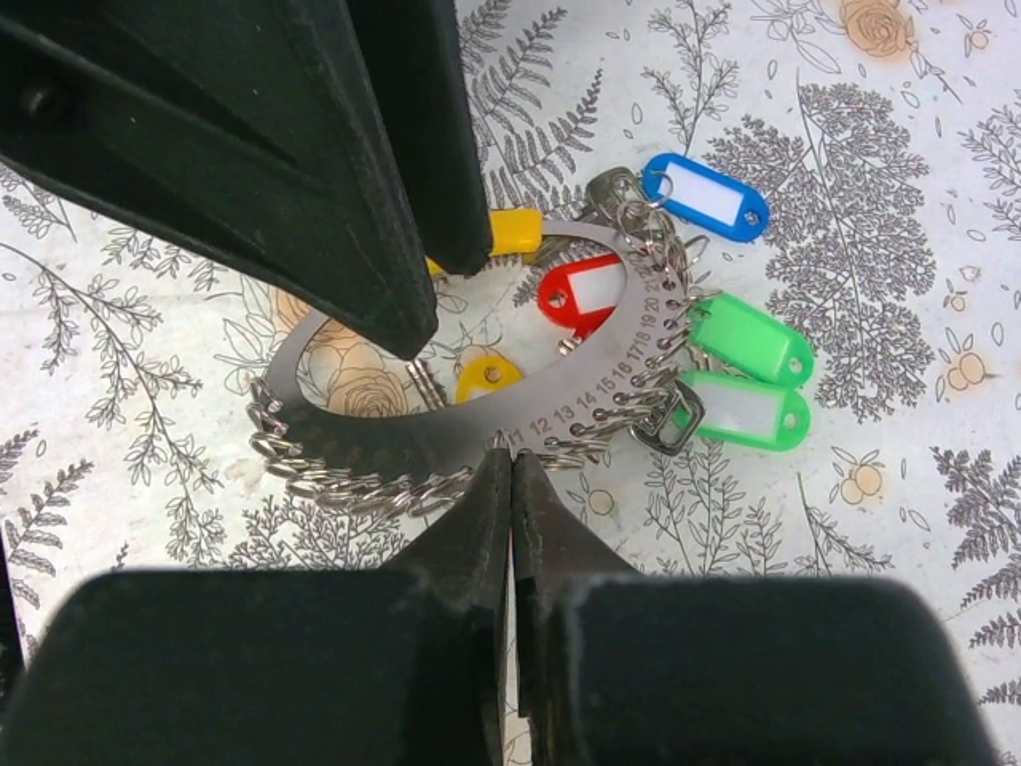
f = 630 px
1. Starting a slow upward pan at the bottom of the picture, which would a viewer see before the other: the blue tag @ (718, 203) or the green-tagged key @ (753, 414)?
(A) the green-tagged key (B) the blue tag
(A) the green-tagged key
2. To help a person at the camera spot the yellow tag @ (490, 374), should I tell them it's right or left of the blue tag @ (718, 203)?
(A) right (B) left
(B) left
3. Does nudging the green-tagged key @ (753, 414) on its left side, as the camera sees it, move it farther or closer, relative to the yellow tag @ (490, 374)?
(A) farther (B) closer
(A) farther
